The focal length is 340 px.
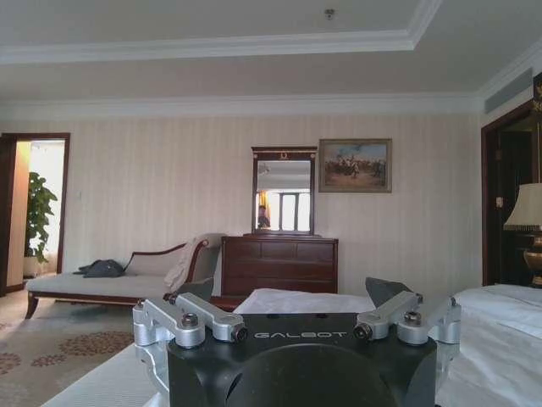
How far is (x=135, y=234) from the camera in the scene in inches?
150.61

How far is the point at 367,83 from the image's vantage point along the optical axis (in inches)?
132.10

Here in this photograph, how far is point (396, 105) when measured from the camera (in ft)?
11.87

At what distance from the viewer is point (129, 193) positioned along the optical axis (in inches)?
152.30

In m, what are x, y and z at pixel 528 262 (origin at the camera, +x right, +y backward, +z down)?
(1.734, -2.243, 0.380)

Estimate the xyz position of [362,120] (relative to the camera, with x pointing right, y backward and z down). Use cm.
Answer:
(97.8, -364.9, -93.6)

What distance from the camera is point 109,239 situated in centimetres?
385.2

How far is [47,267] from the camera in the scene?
446.5cm

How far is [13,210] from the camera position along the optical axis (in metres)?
4.11

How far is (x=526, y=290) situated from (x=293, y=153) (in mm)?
2477

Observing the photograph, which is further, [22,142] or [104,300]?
[22,142]

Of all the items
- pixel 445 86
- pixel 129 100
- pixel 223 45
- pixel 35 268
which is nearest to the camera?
pixel 223 45

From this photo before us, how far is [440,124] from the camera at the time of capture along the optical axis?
355.5cm

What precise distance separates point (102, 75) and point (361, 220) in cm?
302.1

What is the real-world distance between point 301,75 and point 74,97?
104.68 inches

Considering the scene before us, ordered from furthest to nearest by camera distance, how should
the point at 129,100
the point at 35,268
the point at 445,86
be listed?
1. the point at 35,268
2. the point at 129,100
3. the point at 445,86

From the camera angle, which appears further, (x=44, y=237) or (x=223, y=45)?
(x=44, y=237)

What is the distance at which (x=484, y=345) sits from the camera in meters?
0.99

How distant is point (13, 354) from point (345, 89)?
3.64m

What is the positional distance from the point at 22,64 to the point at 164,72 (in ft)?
4.30

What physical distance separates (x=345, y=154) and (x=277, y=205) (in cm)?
92.9

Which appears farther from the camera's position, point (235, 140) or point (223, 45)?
point (235, 140)

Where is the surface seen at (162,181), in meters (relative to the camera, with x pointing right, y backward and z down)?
(-1.270, -3.840, -0.293)
